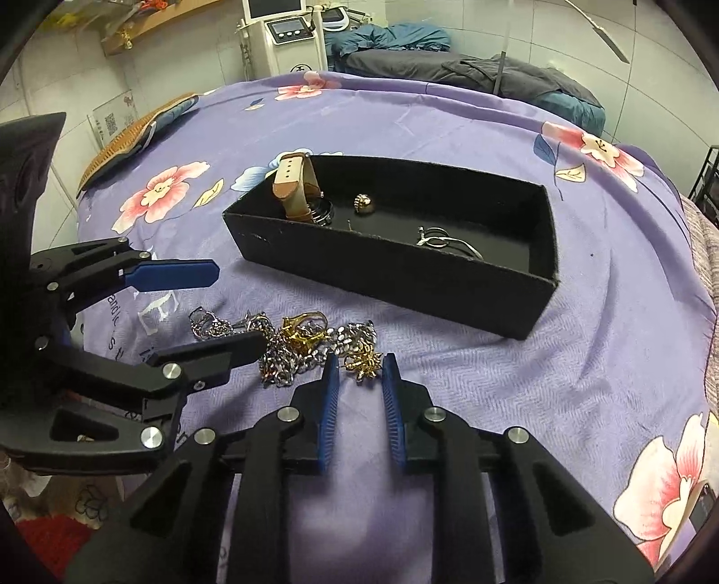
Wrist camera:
Which is the more distant of the spot at [299, 492] and the spot at [210, 303]?
Answer:
The spot at [210, 303].
Which is the more distant of the spot at [372, 131] and the spot at [320, 267]?
Answer:
The spot at [372, 131].
Which is the more distant of the spot at [214, 88] and the spot at [563, 434]?
Answer:
The spot at [214, 88].
how far away is the spot at [210, 303] from the spot at [563, 434]
[m] Round it.
Answer:
It comes to 0.22 m.
